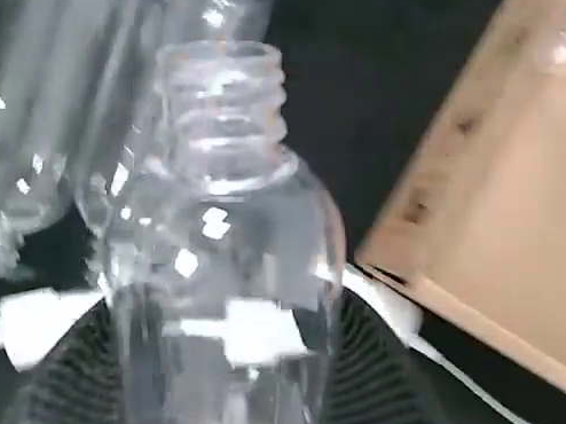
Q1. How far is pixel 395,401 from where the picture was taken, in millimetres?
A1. 91 mm

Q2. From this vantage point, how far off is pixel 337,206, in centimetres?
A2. 20.5 cm

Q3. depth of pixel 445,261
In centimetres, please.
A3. 21.1 cm

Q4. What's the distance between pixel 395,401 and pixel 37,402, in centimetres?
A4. 6.1 cm

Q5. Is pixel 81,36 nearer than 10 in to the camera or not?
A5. yes

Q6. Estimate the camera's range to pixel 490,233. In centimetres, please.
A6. 21.4 cm

